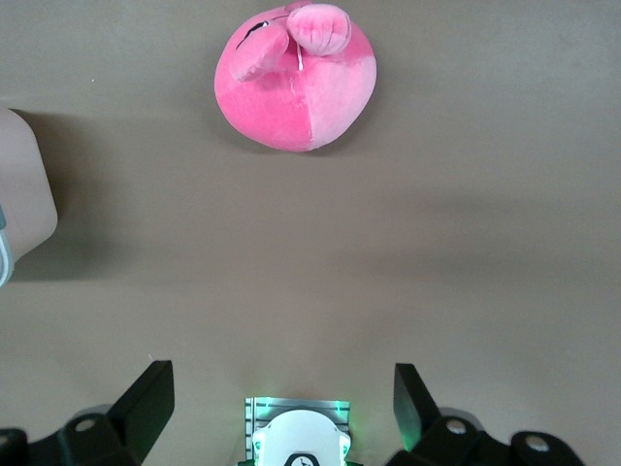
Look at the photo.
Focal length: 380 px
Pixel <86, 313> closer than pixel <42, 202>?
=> No
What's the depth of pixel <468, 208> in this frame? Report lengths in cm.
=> 56.5 cm
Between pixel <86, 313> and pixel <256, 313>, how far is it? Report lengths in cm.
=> 28.7 cm
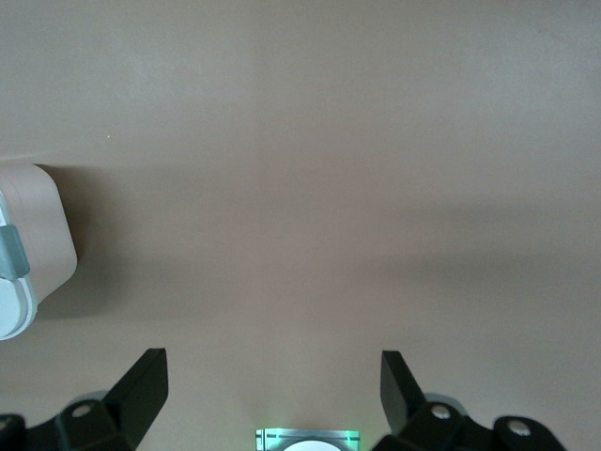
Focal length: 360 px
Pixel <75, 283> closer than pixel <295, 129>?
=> No
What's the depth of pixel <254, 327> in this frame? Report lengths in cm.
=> 61.8 cm
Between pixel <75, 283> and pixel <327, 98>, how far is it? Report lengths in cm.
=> 50.8 cm
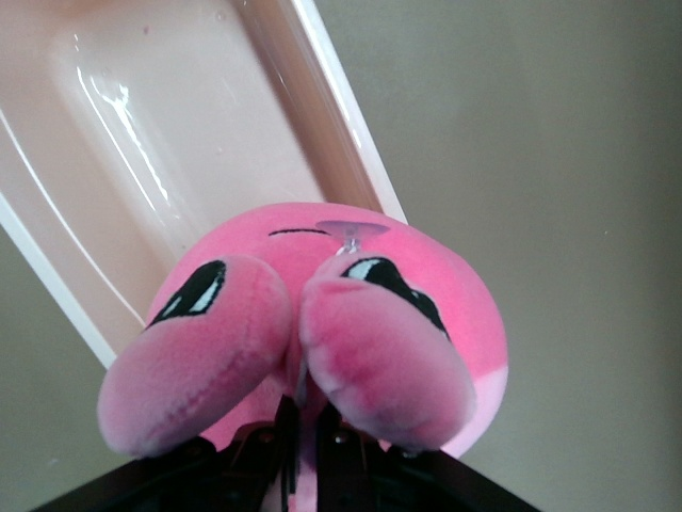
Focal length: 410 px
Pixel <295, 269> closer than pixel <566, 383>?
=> Yes
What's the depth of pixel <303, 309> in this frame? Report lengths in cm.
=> 11.4 cm
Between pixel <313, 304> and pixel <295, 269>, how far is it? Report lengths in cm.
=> 3.5 cm
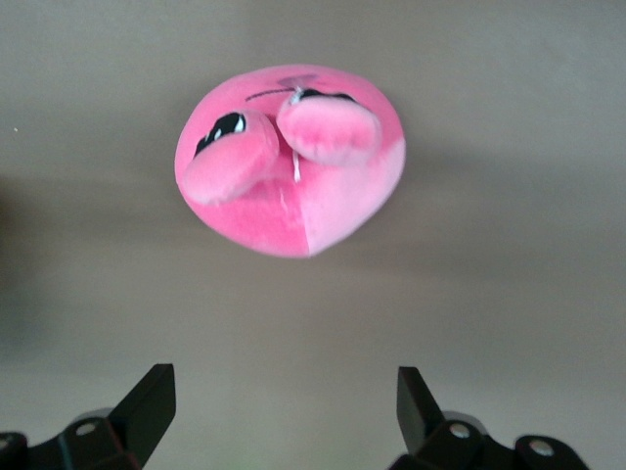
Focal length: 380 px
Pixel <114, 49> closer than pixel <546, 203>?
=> Yes
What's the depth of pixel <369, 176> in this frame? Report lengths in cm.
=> 26.7 cm
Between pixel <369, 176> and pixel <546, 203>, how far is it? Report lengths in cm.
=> 24.4 cm
